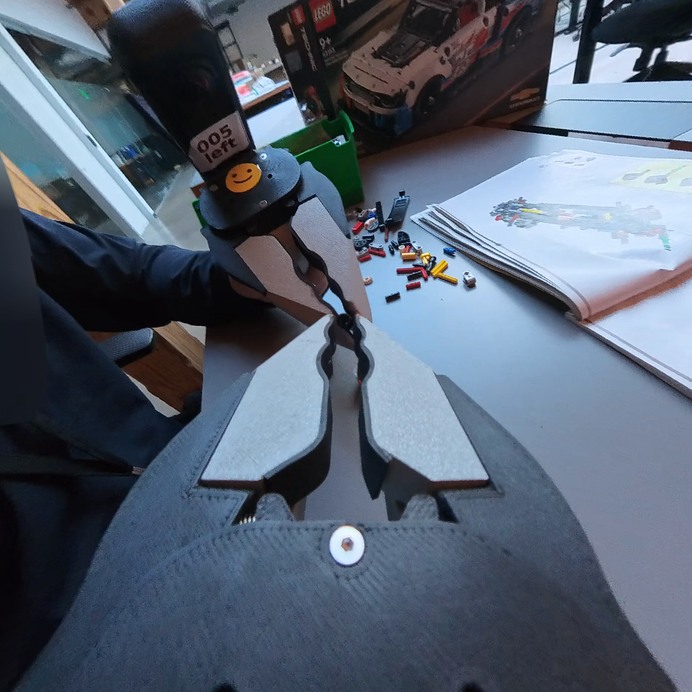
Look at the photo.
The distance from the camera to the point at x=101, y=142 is four hundred sixteen centimetres.
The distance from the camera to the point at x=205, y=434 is seven centimetres.
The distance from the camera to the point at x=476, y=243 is thirty centimetres.
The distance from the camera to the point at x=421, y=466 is seven centimetres.
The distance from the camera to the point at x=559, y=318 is twenty-three centimetres.
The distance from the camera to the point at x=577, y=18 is three hundred twenty centimetres.
